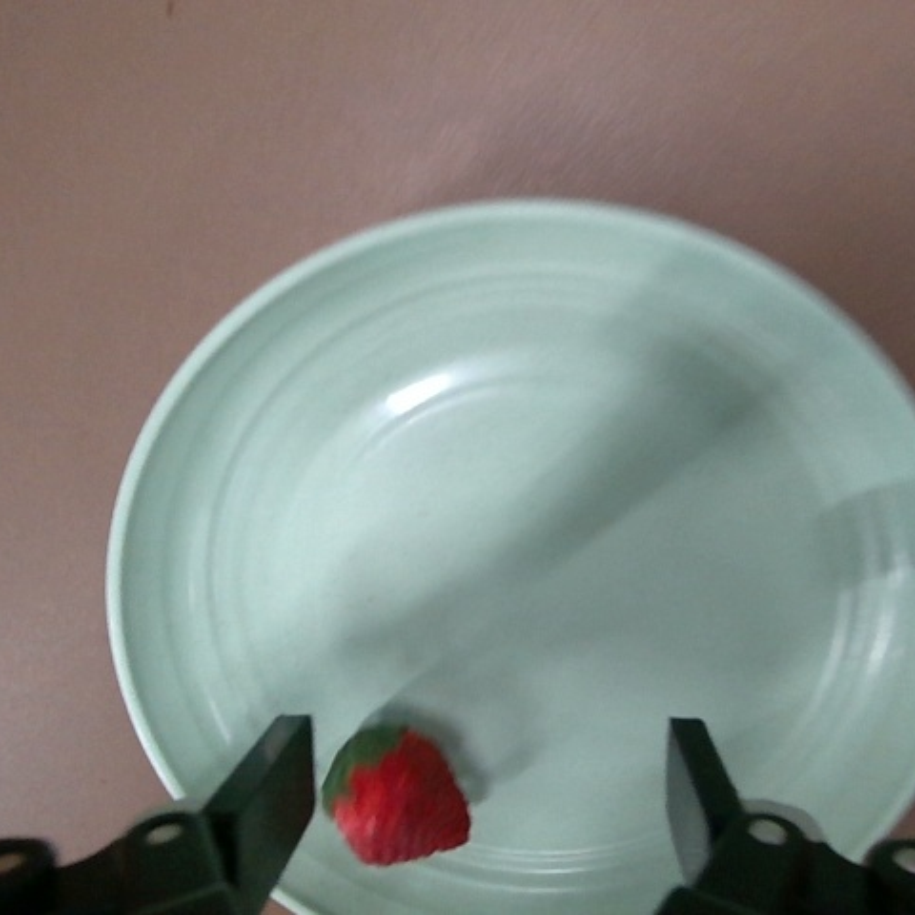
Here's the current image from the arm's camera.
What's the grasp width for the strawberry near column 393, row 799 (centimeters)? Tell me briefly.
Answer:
I'd put it at 3.0 cm.
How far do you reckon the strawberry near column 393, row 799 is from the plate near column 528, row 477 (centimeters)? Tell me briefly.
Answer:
I get 8.7 cm.
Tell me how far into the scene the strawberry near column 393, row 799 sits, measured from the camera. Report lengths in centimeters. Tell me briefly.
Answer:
Its depth is about 18.4 cm.
